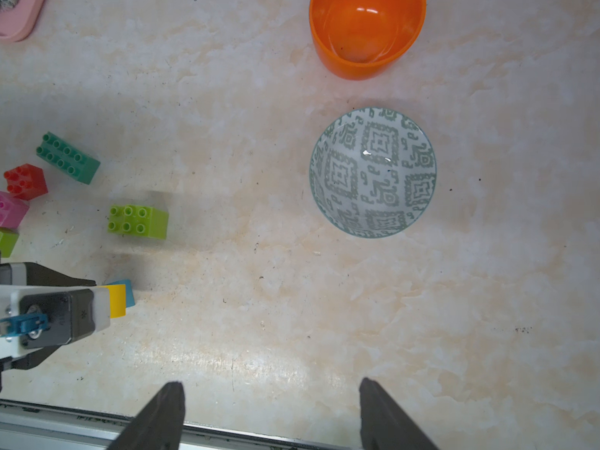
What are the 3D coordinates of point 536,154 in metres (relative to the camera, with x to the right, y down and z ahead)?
(0.250, -0.069, 0.309)

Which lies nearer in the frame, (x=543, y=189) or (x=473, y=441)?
(x=473, y=441)

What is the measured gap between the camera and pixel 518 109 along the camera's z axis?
31.3 centimetres

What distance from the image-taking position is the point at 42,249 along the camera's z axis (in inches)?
11.43

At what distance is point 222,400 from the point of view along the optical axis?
280mm

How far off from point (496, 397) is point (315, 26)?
404mm

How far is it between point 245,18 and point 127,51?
0.153 meters

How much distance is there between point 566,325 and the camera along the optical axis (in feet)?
0.968

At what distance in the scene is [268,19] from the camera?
1.041 feet

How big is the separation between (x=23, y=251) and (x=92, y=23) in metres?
0.284

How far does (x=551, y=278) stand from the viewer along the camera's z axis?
0.299 m

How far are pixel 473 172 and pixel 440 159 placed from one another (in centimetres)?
3.7

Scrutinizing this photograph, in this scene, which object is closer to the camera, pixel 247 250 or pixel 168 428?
pixel 168 428

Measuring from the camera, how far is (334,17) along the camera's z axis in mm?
291

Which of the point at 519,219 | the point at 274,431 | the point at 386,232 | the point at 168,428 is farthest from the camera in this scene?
the point at 519,219

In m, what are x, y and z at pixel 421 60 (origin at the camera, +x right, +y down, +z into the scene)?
(0.133, -0.170, 0.315)

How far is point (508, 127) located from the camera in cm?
31.1

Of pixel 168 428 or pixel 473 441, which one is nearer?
pixel 168 428

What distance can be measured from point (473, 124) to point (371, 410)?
32.3 cm

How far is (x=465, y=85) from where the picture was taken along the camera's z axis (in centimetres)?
31.4

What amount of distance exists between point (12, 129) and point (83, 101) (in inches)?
4.06

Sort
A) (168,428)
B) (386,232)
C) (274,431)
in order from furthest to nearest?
(274,431), (386,232), (168,428)

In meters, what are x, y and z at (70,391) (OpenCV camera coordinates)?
(-0.282, 0.191, 0.277)
